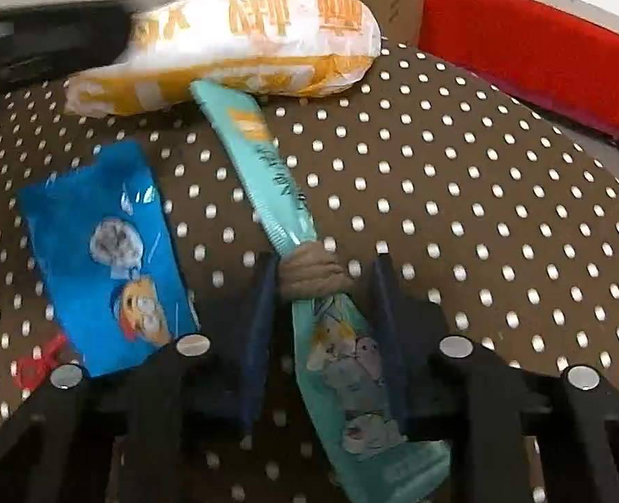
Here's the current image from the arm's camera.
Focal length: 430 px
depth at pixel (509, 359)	117 mm
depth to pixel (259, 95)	168 mm
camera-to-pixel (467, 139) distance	155 mm
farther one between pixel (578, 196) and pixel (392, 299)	pixel (578, 196)
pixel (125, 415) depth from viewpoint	72 mm
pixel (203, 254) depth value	140 mm
